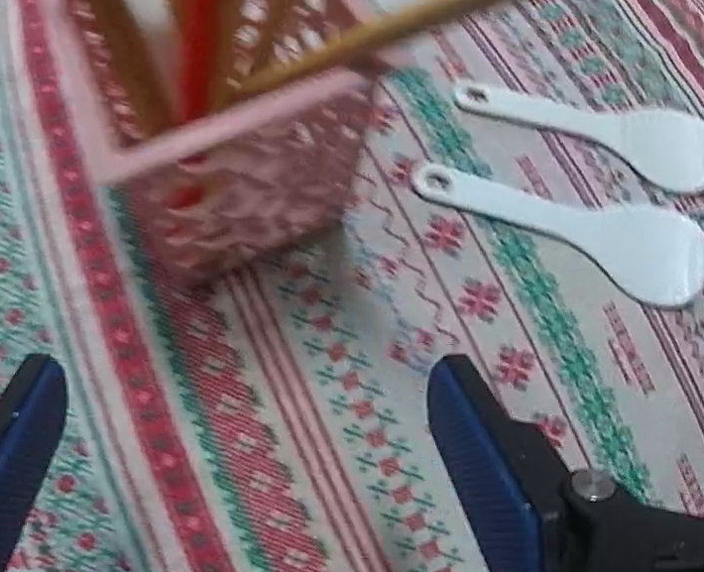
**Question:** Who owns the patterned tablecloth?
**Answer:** Can't tell from the photo.

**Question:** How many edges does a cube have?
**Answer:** A cube has twelve edges.

**Question:** Point (308,198) and point (603,62): which of them is farther from the lens?
**Answer:** Point (603,62).

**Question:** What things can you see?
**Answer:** A pink basket holding long sticks and a red item, two white utensils, a patterned cloth and your gripper.

**Question:** Which is farther away in this picture, point (347,263) or point (507,46)?
**Answer:** Point (507,46).

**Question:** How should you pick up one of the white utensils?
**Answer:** Grip it gently by its handle.

**Question:** the pink lattice basket located at (264,179) or point (291,410) nearer to camera
**Answer:** The pink lattice basket located at (264,179).

